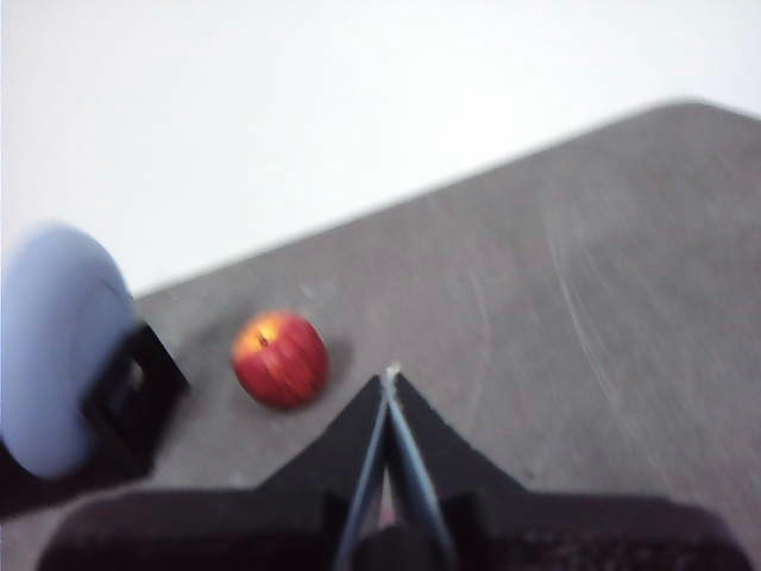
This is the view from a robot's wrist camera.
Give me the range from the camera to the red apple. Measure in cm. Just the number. 41.7
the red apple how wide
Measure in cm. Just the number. 8.1
